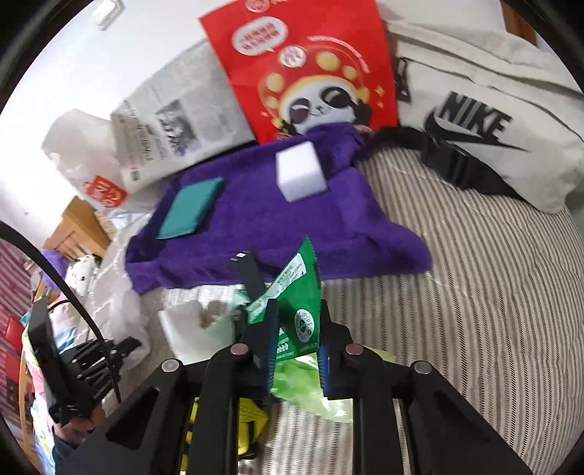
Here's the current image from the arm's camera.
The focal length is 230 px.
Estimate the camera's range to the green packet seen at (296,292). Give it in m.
Around 0.107 metres
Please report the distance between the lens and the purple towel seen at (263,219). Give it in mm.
Around 266 millimetres
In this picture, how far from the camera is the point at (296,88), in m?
Around 0.255 metres
